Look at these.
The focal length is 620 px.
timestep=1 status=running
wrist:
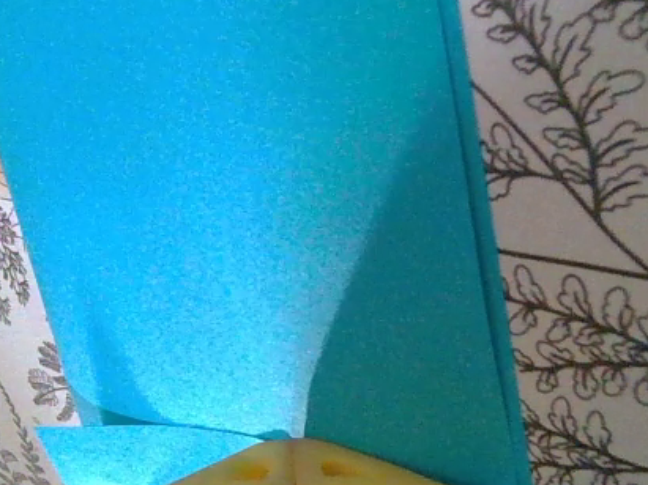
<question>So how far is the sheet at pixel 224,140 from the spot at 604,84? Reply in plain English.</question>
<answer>About 4.7 cm apart.</answer>
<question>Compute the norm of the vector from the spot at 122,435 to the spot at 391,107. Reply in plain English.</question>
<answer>About 9.2 cm apart.</answer>
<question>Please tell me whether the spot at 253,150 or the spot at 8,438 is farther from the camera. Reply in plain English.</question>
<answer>Probably the spot at 8,438.</answer>
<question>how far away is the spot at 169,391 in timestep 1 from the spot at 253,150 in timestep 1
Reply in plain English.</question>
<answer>Straight line: 5.1 cm.</answer>
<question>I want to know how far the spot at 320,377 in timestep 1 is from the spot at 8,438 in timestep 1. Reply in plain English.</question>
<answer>13.0 cm or so.</answer>
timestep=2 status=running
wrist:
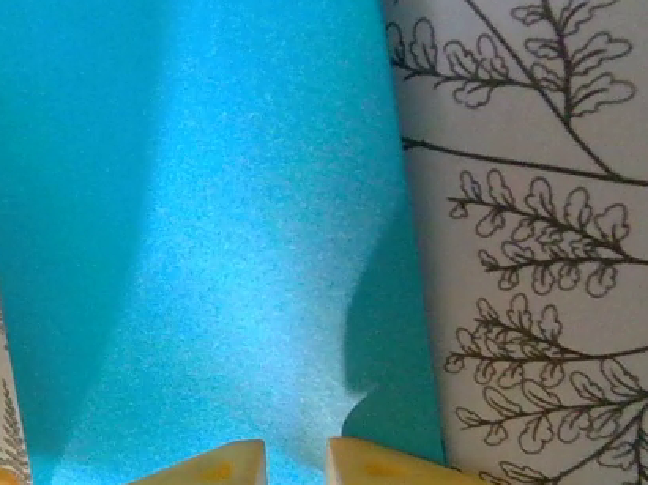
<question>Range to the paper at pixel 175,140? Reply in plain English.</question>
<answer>I'd say 9.0 cm.</answer>
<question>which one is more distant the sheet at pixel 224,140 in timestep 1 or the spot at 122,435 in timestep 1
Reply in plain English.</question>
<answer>The spot at 122,435 in timestep 1, I'd say.</answer>
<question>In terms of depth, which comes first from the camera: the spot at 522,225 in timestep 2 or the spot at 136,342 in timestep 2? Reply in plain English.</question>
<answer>The spot at 522,225 in timestep 2 is closer to the camera.</answer>
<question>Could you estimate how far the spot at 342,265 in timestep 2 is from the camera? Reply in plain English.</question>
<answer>I'd estimate 8.1 cm.</answer>
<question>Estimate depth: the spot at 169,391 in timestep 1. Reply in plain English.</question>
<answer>I'd estimate 10.9 cm.</answer>
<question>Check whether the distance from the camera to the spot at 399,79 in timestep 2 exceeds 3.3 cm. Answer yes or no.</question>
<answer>Yes.</answer>
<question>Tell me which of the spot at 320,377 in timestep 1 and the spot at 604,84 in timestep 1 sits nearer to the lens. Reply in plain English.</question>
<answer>Looks like the spot at 604,84 in timestep 1.</answer>
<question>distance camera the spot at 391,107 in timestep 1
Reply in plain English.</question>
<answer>6.6 cm, roughly.</answer>
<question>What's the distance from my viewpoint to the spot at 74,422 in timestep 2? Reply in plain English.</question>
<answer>Depth: 12.8 cm.</answer>
